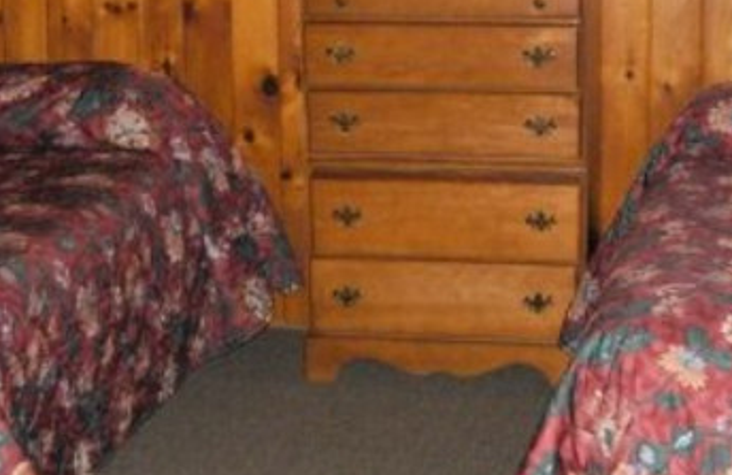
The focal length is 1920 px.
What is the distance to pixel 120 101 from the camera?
4083mm

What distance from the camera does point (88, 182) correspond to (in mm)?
3755

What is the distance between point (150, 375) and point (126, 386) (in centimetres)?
15

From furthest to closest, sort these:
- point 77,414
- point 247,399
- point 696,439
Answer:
point 247,399
point 77,414
point 696,439

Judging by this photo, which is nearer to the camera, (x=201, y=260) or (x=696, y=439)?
(x=696, y=439)

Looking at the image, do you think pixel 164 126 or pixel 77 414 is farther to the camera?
pixel 164 126

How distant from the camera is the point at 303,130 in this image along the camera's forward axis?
4330mm

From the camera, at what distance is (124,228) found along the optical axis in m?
3.64

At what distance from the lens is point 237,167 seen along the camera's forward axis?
14.3ft

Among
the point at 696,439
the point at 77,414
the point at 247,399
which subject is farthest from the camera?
the point at 247,399

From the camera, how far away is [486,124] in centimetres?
397

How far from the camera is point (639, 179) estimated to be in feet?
13.2

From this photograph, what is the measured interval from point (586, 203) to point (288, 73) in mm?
885

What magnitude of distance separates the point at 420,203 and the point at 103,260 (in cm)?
79

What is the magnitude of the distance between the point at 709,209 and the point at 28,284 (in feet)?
3.90

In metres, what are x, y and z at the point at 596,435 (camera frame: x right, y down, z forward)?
(0.33, 0.28, 2.74)

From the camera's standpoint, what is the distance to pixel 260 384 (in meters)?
4.13

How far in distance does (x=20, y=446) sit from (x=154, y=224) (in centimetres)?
95

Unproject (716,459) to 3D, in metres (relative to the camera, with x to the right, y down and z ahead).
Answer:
(0.48, 0.30, 2.66)

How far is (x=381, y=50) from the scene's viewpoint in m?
3.98

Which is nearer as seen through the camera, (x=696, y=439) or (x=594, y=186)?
(x=696, y=439)

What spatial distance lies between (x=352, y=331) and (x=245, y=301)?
1.08ft

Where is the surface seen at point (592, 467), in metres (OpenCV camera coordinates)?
(0.32, 0.33, 2.75)
